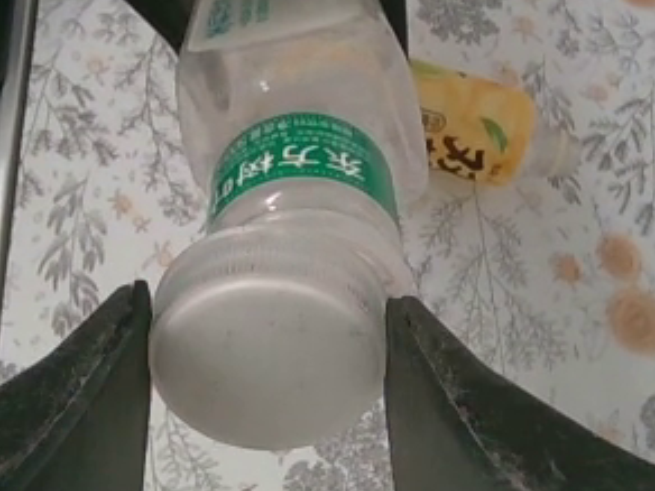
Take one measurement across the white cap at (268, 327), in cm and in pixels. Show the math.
True span ≈ 3.8 cm
Endpoints: (265, 449), (271, 225)
Span in pixels = √((271 − 265)² + (449 − 225)²) = 224 px
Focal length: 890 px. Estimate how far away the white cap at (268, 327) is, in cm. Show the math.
Depth = focal length × true span ÷ span in pixels = 890 × 3.8 ÷ 224 = 15.1 cm
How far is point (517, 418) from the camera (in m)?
0.09
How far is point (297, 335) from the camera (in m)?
0.14
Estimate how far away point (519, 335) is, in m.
0.53
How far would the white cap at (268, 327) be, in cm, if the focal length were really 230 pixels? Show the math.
Depth = focal length × true span ÷ span in pixels = 230 × 3.8 ÷ 224 = 3.9 cm
